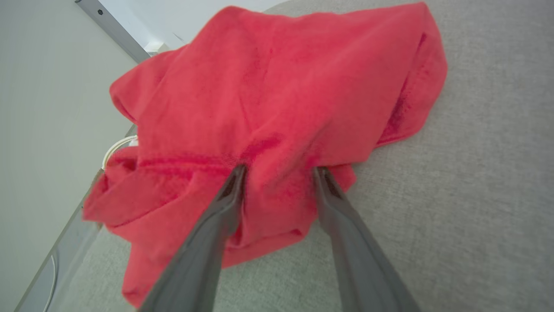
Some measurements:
- Tell me how far it is between pixel (254, 270) and pixel (251, 63).
a) 429 millimetres
b) 116 millimetres
c) 223 millimetres
d) 827 millimetres
- b
- Estimate the camera's range to pixel (254, 270).
a) 98 millimetres
b) 56 millimetres
- a
- Estimate how far pixel (376, 255) lies from the grey metal bar near (115, 27) in the physical scene.
a) 804 millimetres
b) 1351 millimetres
c) 3812 millimetres
d) 2269 millimetres
- a
- What's the depth of the grey metal bar near (115, 27) in this frame?
a) 1063 millimetres
b) 555 millimetres
c) 290 millimetres
- b
- Is pixel (460, 246) in front of pixel (251, 63), as seen from the camera?
a) Yes
b) No
- a
